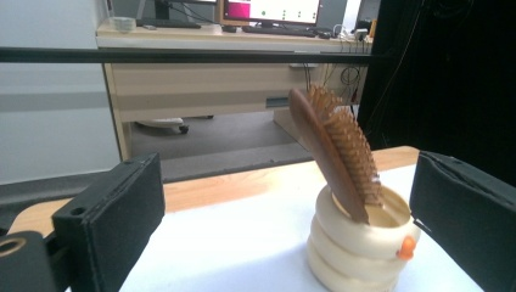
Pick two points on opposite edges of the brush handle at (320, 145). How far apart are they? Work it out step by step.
Physical size ≈ 13.1 cm
Edges: (291, 91), (362, 221)
Apparent size = sqrt((362 - 291)^2 + (221 - 91)^2) = 148 px
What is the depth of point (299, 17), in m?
1.679
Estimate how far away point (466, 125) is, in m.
1.271
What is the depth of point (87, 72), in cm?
111.1
